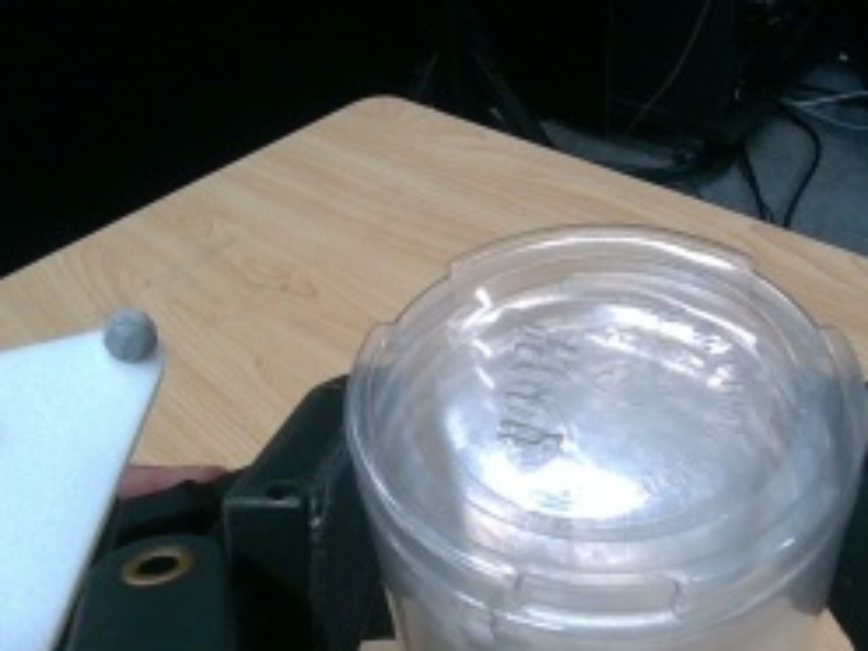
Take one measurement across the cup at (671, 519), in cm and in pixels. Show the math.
True size ≈ 4.7 cm
Edges: (372, 519), (845, 519)
Size in pixels = 845 - 372 = 473 px
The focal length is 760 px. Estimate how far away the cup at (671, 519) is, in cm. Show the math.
Depth = focal length × true size / size in pixels = 760 × 4.7 / 473 = 7.6 cm
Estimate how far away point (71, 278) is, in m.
0.42
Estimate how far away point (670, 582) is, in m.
0.07
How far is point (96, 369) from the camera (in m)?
0.10
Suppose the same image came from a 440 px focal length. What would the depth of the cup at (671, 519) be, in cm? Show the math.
Depth = focal length × true size / size in pixels = 440 × 4.7 / 473 = 4.4 cm
